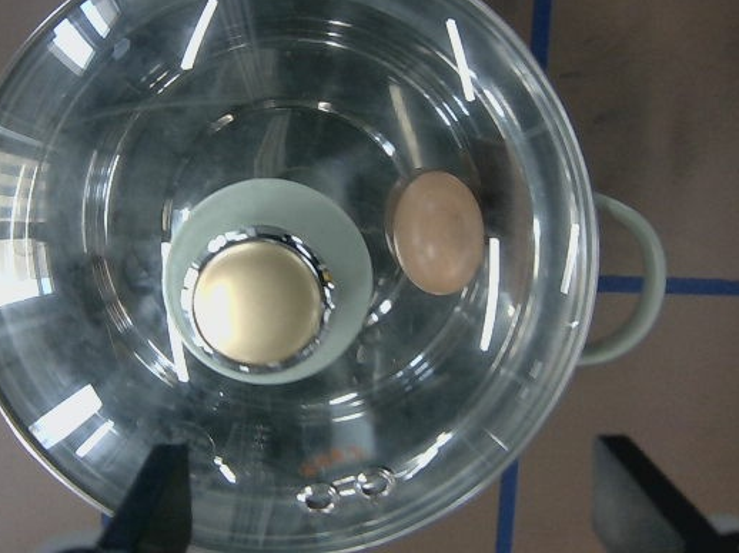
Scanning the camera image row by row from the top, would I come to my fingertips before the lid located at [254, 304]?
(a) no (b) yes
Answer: a
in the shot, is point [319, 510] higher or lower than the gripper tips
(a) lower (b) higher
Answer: a
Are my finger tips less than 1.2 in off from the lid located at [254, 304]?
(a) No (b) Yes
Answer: a
